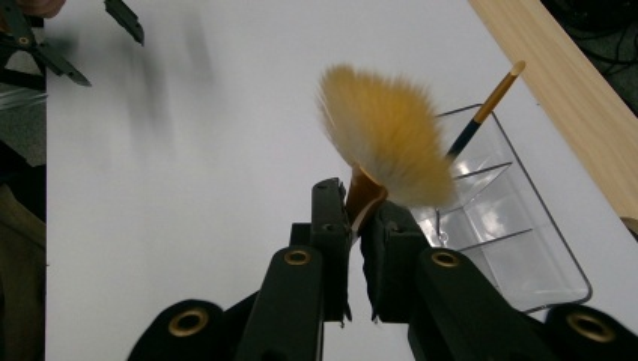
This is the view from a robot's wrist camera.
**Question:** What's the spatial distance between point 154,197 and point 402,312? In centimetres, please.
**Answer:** 30.4 centimetres

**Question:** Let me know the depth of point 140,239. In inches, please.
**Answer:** 12.1 inches

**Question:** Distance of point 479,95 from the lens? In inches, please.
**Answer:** 13.3 inches

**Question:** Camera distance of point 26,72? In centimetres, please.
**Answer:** 108.4 centimetres

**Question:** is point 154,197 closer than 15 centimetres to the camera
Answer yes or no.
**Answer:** No

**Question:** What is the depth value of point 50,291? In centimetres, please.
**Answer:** 29.6 centimetres

